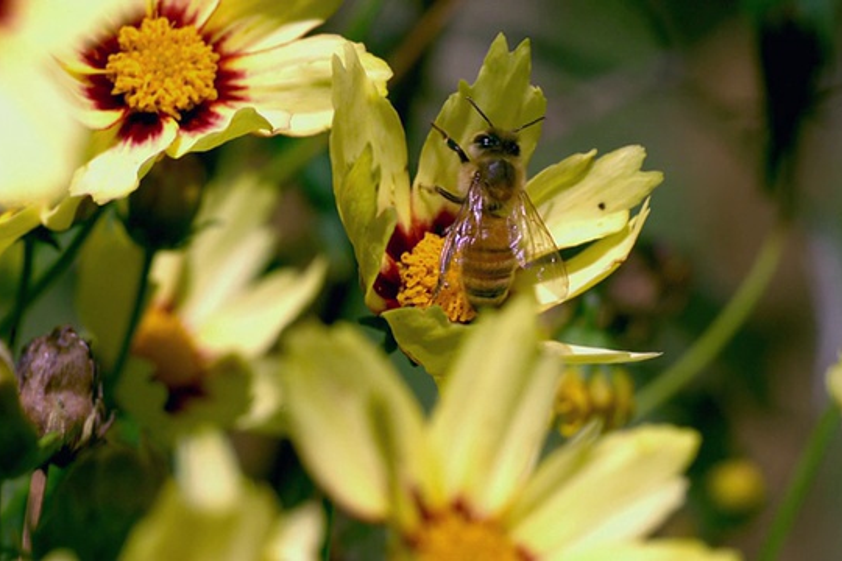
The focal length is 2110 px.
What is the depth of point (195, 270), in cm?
18.6
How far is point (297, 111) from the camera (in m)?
0.150
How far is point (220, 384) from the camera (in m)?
0.175
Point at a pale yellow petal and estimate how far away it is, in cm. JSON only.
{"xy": [499, 413], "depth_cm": 12.4}
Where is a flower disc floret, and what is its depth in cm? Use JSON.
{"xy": [162, 67], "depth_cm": 15.5}
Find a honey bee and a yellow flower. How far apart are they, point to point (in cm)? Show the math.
Honey bee: at (496, 222), depth ~ 17.1 cm
Yellow flower: at (424, 214), depth ~ 16.4 cm
Offset across the image ~ 0.6 cm
Depth offset = 17.1 - 16.4 = 0.7 cm
Total distance = sqrt(offset across the image**2 + depth offset**2) = sqrt(0.6**2 + 0.7**2) = 0.9 cm
